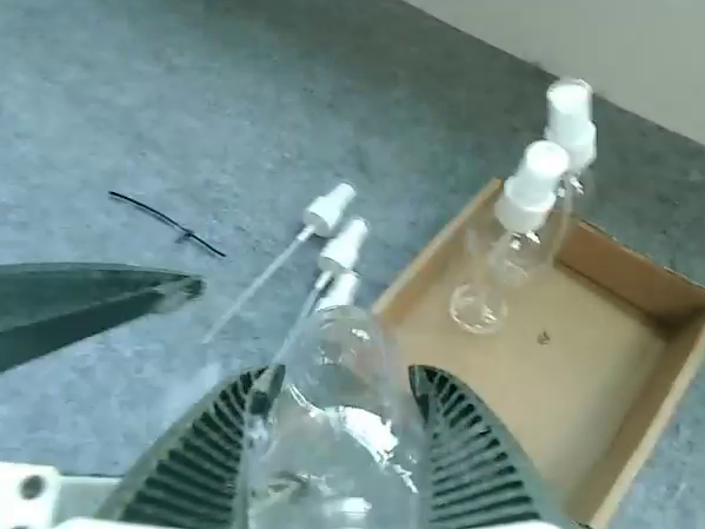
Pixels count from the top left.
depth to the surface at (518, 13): 0.441 m
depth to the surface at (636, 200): 0.377 m
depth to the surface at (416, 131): 0.418 m
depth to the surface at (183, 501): 0.084 m
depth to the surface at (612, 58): 0.411 m
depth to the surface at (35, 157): 0.411 m
